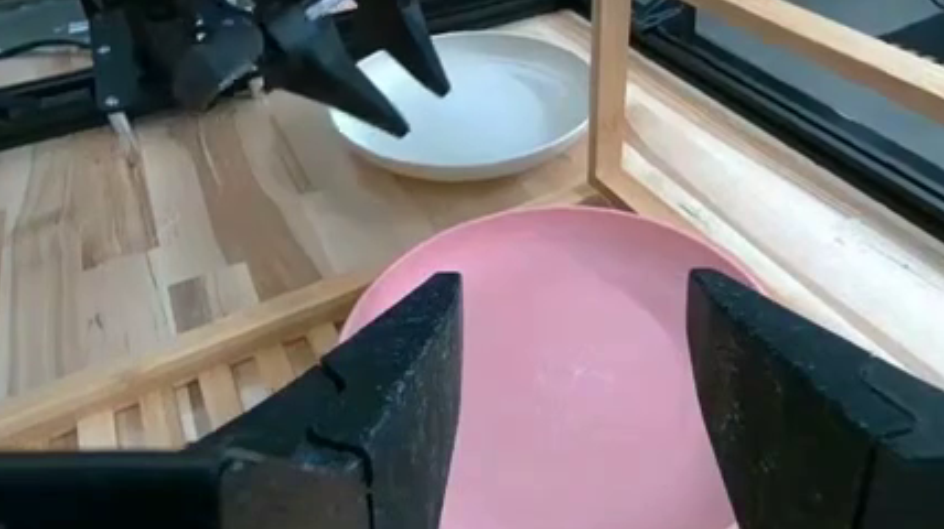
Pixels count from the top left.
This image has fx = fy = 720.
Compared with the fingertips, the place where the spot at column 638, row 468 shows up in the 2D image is lower.
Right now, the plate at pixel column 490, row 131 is 432 mm from the gripper tips.
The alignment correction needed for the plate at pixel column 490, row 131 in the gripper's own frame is 30 mm left and 101 mm down.
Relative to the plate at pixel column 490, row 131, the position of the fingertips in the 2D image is lower.
